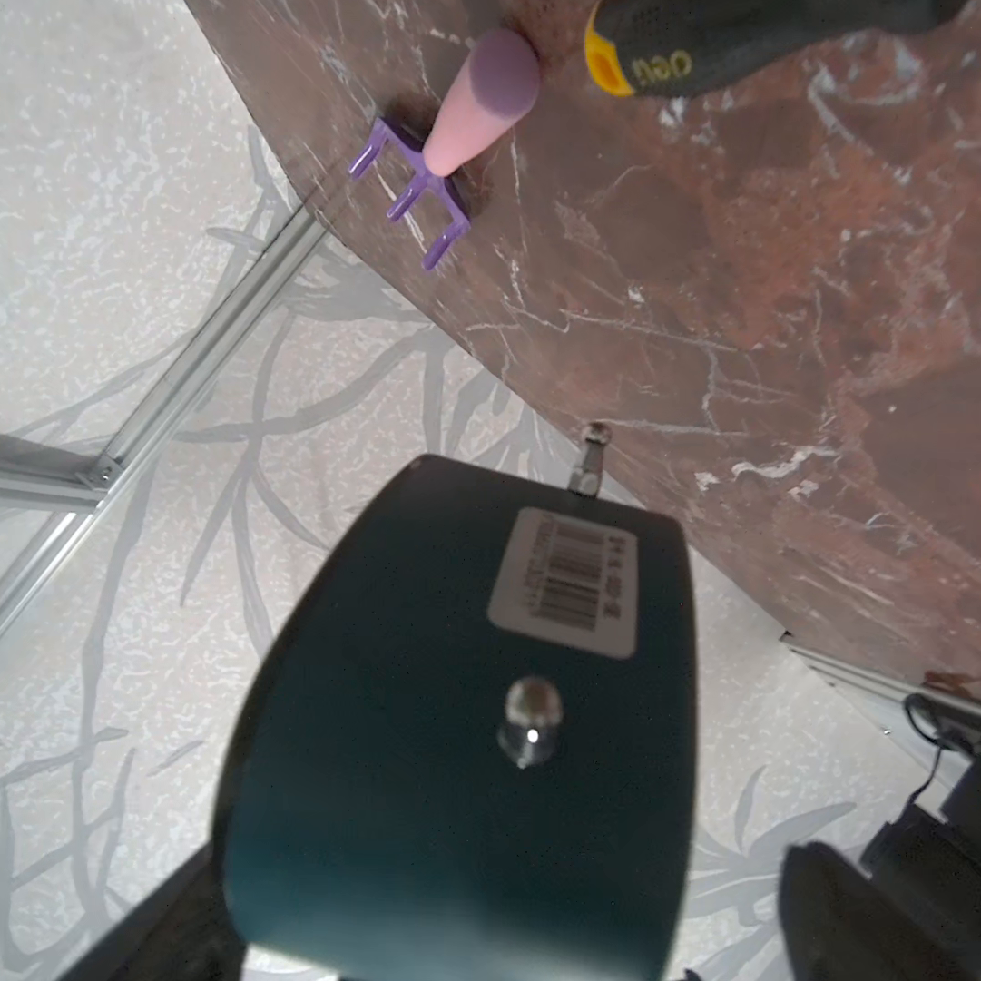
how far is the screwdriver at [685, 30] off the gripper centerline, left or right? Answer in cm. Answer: right by 3.6cm
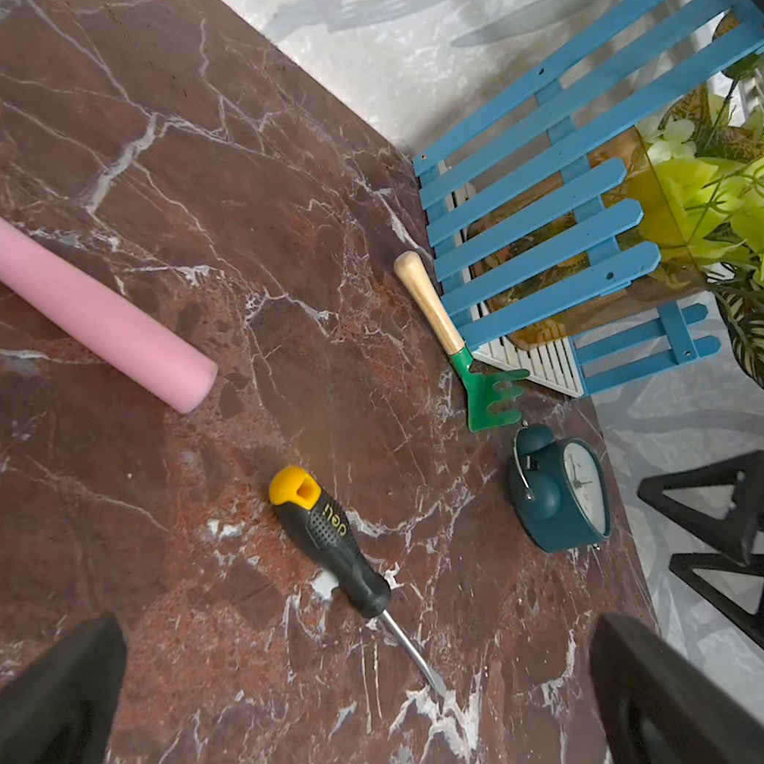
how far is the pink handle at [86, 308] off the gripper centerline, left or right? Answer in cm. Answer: left by 10.2cm
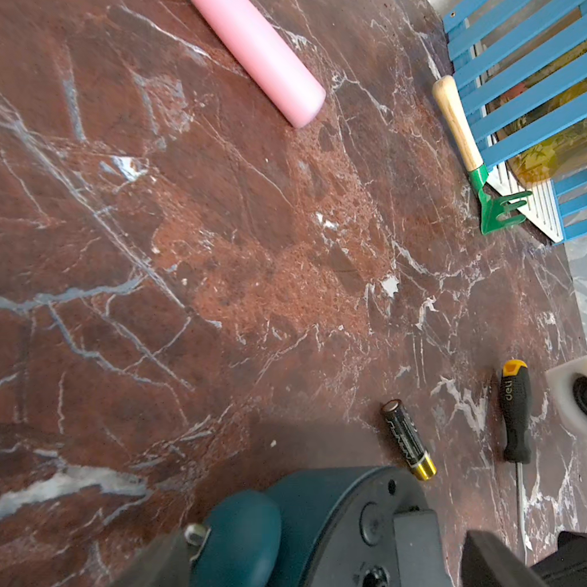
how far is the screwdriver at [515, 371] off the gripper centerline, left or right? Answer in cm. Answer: right by 17.5cm
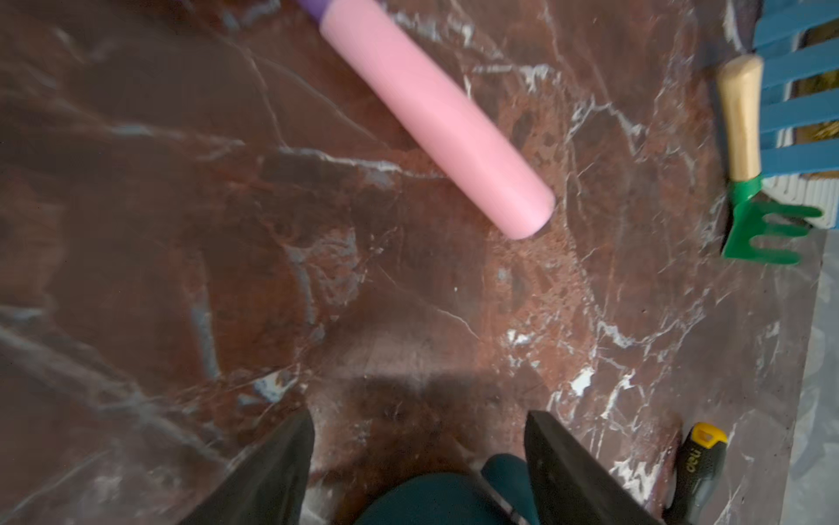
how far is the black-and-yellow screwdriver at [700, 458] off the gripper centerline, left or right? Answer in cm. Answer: right by 23.1cm
